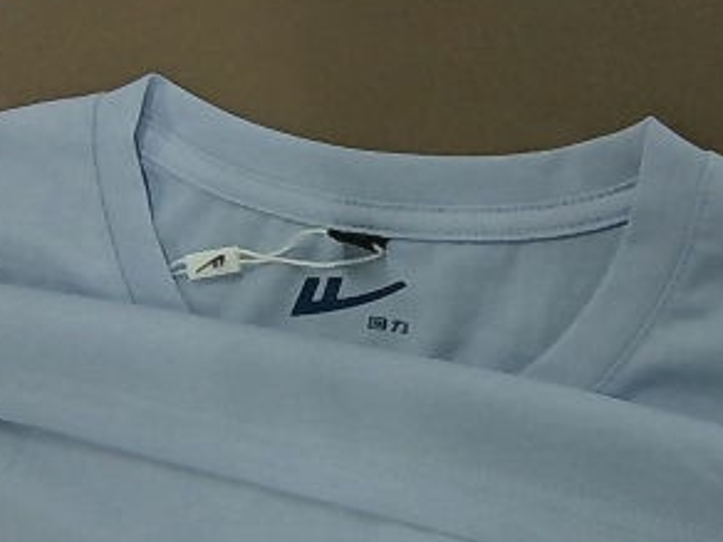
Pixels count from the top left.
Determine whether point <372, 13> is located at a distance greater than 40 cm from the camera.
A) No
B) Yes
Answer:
A)
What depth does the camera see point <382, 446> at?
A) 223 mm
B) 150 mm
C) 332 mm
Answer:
C)
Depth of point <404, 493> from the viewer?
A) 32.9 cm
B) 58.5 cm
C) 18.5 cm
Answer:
A)
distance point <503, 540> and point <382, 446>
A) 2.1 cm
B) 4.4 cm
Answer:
B)
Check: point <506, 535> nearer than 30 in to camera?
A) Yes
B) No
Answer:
A)
